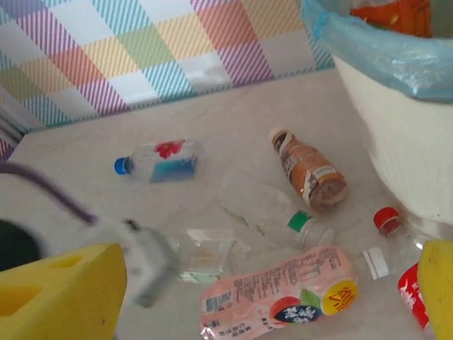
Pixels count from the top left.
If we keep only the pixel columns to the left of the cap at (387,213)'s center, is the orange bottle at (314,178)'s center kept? yes
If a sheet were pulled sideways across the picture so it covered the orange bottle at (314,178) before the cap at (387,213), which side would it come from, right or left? left
